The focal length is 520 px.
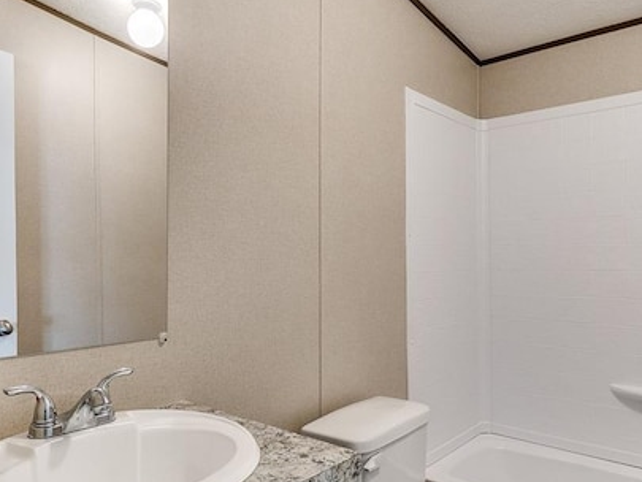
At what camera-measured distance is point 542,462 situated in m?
2.34

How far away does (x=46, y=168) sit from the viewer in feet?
3.42

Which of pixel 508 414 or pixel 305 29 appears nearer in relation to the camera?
pixel 305 29

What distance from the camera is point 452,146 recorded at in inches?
96.9

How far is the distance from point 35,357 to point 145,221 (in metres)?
0.35

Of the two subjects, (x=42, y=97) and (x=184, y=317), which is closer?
(x=42, y=97)

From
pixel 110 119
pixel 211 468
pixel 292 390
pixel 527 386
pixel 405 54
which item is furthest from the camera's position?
pixel 527 386

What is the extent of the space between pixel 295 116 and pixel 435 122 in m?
0.98

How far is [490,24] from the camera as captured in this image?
239 cm

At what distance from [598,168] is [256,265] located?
5.81ft

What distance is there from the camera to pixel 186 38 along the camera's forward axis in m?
1.27

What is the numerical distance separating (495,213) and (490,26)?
3.00 ft

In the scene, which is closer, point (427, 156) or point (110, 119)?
point (110, 119)

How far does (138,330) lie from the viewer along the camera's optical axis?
3.80 ft

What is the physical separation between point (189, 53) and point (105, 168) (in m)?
0.36

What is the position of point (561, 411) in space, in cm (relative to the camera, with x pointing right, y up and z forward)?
(116, -82, 242)

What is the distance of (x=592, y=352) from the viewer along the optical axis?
234 centimetres

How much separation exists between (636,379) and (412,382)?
103 cm

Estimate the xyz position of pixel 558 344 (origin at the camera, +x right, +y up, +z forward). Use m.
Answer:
(1.15, -0.50, 2.43)

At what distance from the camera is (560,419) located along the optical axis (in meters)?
2.42

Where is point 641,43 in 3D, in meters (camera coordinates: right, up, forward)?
(1.45, 0.89, 2.28)

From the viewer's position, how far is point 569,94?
2467 millimetres

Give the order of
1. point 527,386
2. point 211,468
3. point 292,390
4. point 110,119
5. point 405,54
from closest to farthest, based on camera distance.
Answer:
point 211,468 < point 110,119 < point 292,390 < point 405,54 < point 527,386
